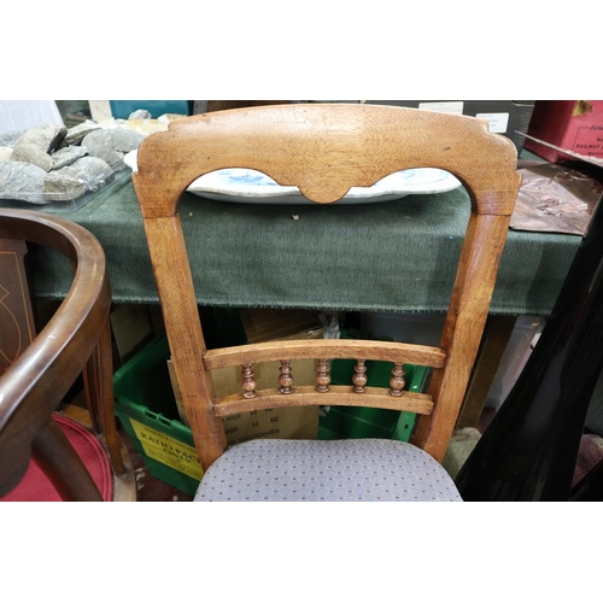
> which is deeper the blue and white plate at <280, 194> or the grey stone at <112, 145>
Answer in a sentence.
Measured from the camera, the farther of the blue and white plate at <280, 194> and the grey stone at <112, 145> is the grey stone.
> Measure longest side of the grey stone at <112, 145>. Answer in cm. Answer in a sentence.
Lengthwise, the grey stone at <112, 145> comes in at around 10.0 centimetres.
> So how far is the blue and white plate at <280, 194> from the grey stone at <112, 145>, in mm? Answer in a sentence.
As the crow flies, the blue and white plate at <280, 194> to the grey stone at <112, 145> is 407 millimetres.
